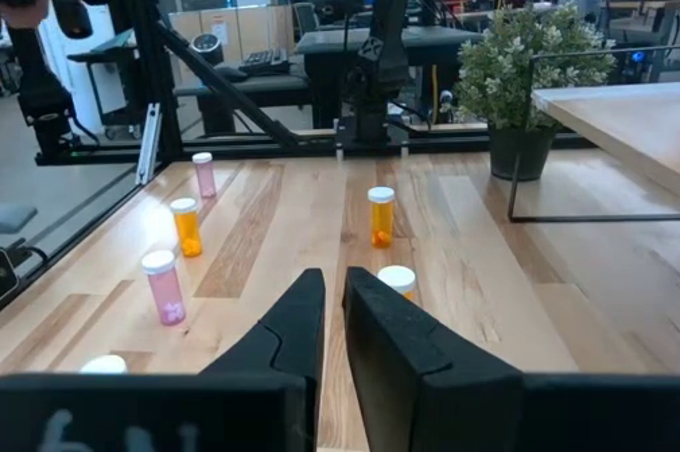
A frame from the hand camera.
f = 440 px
Prompt: If the items were listed from top to bottom as they appear in the image, would the orange medicine bottle seen at (185, 207) come before the white cap seen at (403, 275)?
Response: Yes.

Prompt: If someone pokes the right side of the orange medicine bottle seen at (185, 207) from the camera's perspective, does it slide closer or farther with respect to the white cap seen at (403, 275)?
Response: Farther.

Prompt: Moving straight at a fixed speed, which of the orange medicine bottle seen at (185, 207) or the white cap seen at (403, 275) would take the camera more seconds to touch?
Response: The orange medicine bottle.

Prompt: Tap the white cap seen at (403, 275) on its left side, camera view. Does the white cap seen at (403, 275) end up closer or farther, relative to the orange medicine bottle seen at (185, 207)?
Response: Farther.

Prompt: With two side-by-side cameras at this spot, which would have the smaller pixel offset between views: the white cap seen at (403, 275) or the orange medicine bottle seen at (185, 207)?
Response: The orange medicine bottle.

